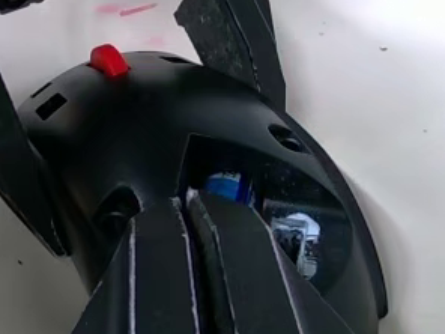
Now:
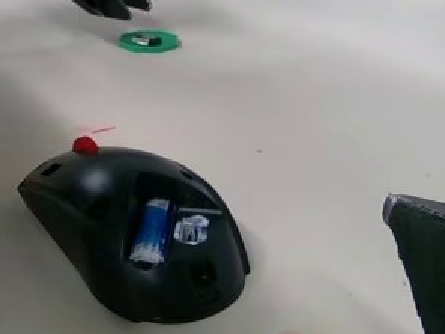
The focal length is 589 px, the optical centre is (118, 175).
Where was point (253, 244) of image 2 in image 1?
[389, 248]
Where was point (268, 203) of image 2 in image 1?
[410, 157]
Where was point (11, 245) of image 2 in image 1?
out of view
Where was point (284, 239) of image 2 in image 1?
out of view
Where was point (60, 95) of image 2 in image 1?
out of view
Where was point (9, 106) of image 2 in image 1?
out of view
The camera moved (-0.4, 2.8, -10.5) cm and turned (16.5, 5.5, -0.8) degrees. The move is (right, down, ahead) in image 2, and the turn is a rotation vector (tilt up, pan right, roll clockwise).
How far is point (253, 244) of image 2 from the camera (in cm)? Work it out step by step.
Match in image 1: (389, 248)
Lens distortion: too large to triangulate
Depth by eye ~ 23.3 cm
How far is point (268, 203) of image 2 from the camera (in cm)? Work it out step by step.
Match in image 1: (410, 157)
Lens distortion: too large to triangulate
Depth by eye ~ 25.8 cm
